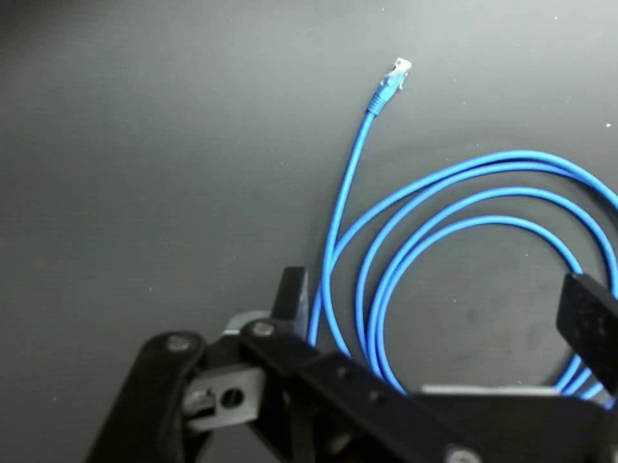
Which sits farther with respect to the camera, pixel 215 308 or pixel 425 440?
pixel 215 308

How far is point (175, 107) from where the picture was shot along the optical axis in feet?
1.12

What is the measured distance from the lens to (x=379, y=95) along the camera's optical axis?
0.33m

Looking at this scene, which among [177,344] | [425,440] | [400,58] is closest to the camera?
[425,440]

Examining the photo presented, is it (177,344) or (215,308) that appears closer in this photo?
(177,344)

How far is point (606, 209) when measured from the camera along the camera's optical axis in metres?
0.34

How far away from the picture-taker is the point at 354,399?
8.4cm

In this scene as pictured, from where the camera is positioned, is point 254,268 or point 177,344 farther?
point 254,268

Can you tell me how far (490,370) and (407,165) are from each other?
0.586ft

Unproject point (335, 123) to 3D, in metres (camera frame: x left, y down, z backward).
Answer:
(-0.019, -0.078, -0.340)

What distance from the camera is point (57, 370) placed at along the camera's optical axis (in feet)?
1.23

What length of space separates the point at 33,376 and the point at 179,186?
18.5cm

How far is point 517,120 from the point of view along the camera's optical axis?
1.102ft

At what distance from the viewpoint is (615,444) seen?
0.07 m

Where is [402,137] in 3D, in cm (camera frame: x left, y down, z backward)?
(-6.8, -6.8, -34.0)

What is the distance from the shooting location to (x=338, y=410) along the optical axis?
0.272 feet

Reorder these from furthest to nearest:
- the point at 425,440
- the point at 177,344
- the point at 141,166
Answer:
the point at 141,166 → the point at 177,344 → the point at 425,440

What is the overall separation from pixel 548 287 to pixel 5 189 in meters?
0.41

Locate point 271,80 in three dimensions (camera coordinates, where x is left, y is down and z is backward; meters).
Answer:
(0.026, -0.106, -0.336)

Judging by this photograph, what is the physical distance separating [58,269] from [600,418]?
0.37m

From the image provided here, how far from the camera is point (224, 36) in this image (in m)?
0.33

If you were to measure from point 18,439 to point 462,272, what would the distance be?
1.205ft
